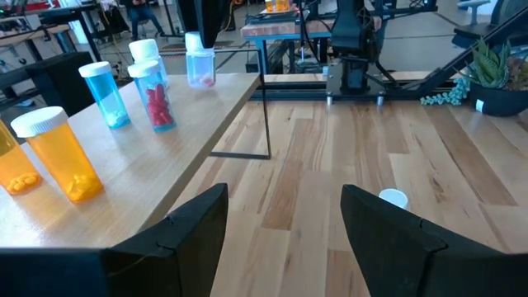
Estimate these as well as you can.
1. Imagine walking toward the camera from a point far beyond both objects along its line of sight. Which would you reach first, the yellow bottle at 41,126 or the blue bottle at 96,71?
The blue bottle
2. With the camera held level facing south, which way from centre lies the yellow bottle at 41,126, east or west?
East
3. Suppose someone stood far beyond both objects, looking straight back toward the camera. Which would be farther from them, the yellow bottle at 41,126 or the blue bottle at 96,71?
The yellow bottle
